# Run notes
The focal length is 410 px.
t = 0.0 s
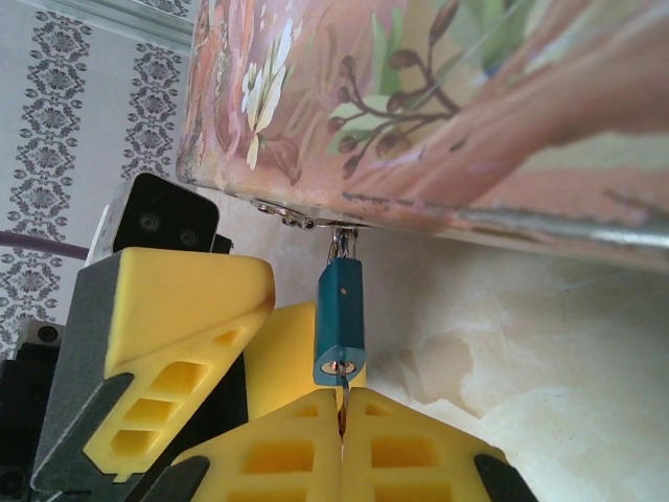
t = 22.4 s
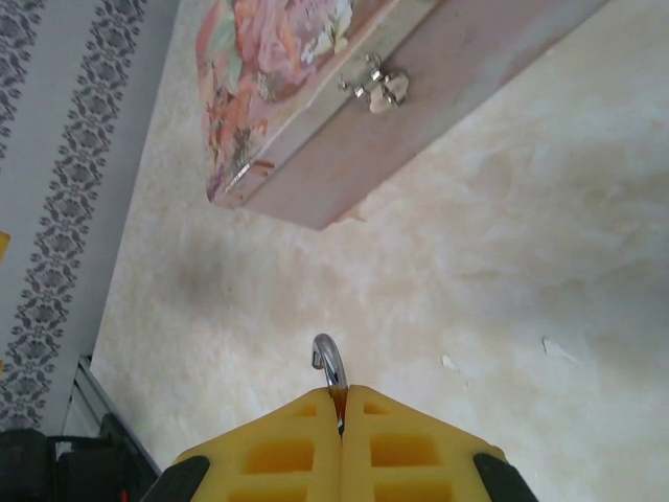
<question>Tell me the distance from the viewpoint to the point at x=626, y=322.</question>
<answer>0.157 metres</answer>
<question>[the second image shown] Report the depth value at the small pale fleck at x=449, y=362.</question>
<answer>0.208 metres</answer>
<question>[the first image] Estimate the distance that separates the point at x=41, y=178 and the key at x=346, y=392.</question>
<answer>0.671 metres</answer>
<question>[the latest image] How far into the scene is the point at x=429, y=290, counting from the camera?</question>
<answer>0.225 metres</answer>
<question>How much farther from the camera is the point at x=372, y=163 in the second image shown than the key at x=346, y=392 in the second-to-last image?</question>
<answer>0.159 metres</answer>
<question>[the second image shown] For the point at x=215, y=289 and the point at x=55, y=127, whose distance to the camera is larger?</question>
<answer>The point at x=55, y=127</answer>
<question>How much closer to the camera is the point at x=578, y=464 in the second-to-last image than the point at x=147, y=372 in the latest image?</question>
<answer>0.375 metres</answer>
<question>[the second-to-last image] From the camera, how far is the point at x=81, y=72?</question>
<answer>0.618 metres</answer>
